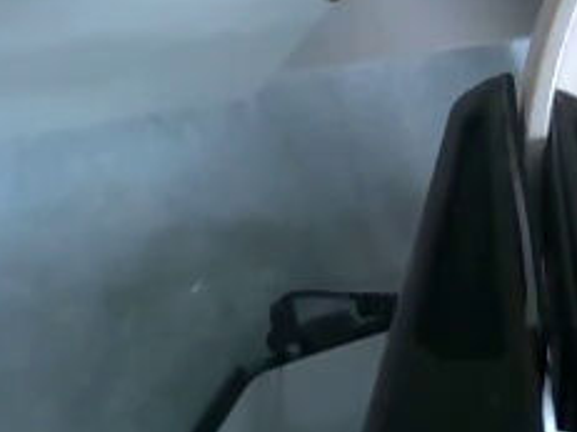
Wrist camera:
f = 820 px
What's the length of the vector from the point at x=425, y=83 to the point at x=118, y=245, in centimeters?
39.4 centimeters
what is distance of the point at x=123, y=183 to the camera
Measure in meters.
0.911 meters
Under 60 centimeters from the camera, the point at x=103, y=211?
no
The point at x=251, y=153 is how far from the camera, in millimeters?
938 millimeters
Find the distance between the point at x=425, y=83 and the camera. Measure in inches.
38.5 inches
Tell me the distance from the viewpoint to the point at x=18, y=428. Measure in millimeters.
900 millimeters
